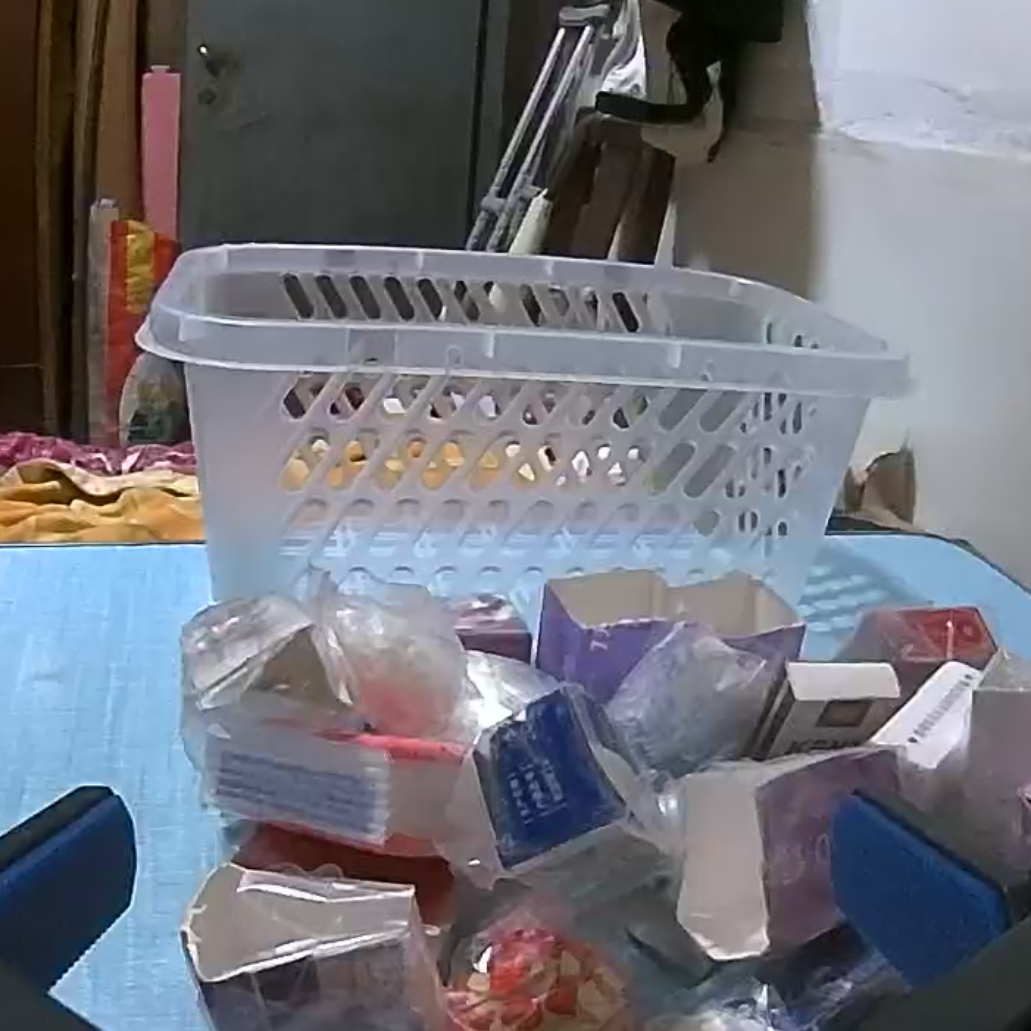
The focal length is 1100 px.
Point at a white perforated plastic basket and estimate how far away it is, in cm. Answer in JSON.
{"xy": [441, 416], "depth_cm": 36.8}
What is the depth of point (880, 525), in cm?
95.1
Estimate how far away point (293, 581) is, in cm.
39.5
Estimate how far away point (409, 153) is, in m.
2.709
